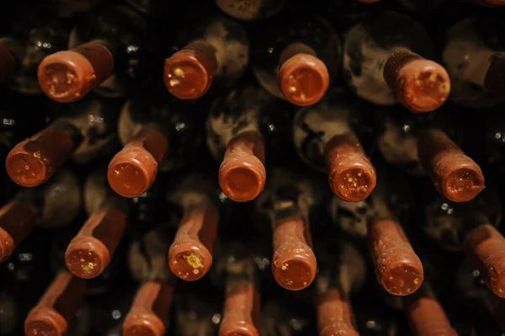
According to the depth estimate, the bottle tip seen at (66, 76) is 44 centimeters from the camera.
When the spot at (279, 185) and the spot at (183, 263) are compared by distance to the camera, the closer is the spot at (183, 263).
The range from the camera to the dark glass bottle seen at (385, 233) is 49 centimeters.
